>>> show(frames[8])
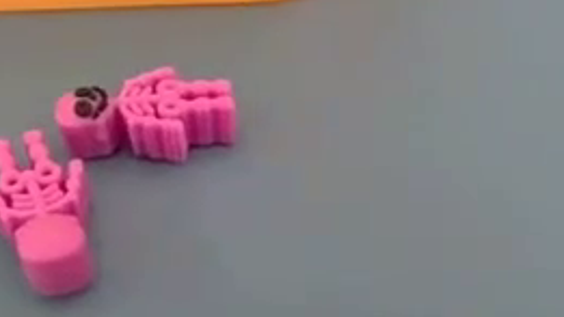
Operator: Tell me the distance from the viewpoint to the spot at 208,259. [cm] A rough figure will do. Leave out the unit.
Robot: 12
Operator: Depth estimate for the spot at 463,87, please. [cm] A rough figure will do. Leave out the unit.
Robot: 16
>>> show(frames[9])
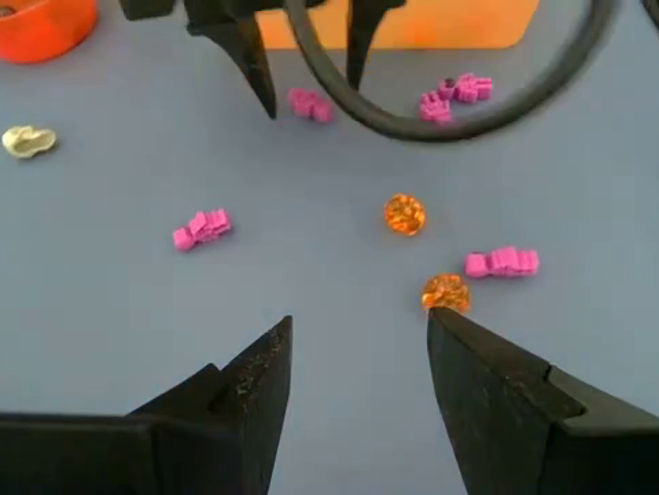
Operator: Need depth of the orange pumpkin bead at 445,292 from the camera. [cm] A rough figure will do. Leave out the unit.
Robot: 23
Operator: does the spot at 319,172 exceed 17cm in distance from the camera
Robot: Yes.
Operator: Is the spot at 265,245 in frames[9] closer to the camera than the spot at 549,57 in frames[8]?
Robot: No.
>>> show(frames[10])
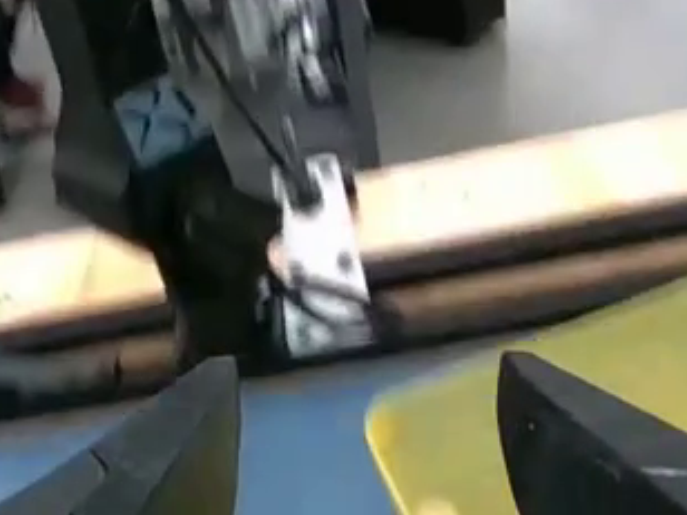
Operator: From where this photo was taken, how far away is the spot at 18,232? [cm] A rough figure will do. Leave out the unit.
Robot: 201
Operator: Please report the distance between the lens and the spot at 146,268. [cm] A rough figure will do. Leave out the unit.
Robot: 52
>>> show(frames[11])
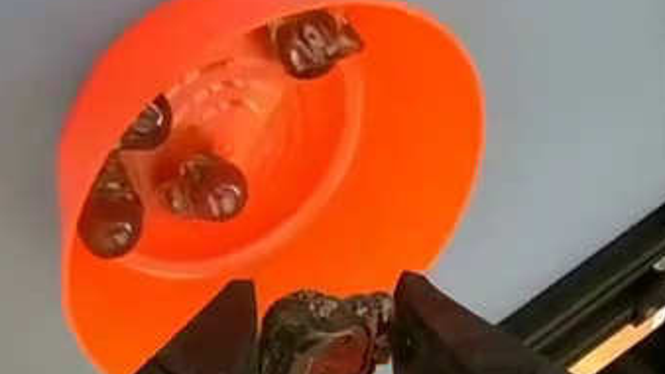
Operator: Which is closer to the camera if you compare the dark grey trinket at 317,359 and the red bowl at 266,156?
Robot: dark grey trinket
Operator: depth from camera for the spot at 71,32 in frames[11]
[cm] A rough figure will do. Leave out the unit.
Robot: 15
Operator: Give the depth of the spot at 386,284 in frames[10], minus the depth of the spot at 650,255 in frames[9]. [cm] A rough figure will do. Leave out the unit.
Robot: 21
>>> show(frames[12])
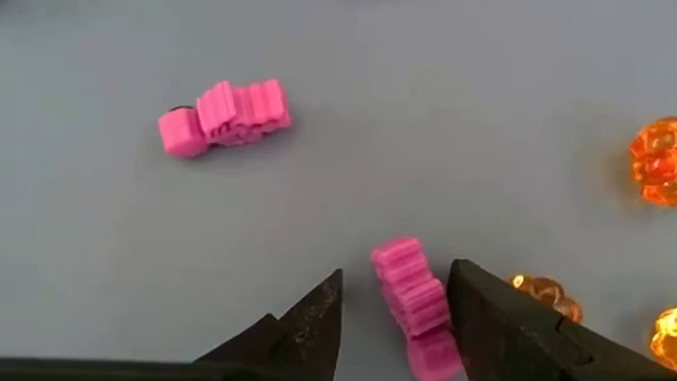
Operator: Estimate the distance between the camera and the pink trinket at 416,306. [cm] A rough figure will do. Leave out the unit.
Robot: 9
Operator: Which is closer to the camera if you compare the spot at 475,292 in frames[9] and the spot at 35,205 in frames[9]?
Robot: spot at 475,292 in frames[9]
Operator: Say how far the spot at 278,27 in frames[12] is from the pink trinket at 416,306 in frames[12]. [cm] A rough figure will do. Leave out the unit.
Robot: 9
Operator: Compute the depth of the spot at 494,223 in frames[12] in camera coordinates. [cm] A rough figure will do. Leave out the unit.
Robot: 11
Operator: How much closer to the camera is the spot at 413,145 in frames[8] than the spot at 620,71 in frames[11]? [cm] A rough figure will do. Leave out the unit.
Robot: 14
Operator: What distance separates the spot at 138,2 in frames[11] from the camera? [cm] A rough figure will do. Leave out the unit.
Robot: 15
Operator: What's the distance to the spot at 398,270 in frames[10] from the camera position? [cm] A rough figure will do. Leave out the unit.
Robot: 45
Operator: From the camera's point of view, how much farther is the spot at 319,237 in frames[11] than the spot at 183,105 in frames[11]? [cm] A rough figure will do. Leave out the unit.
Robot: 4
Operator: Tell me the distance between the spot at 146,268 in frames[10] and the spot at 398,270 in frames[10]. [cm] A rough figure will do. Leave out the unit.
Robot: 19
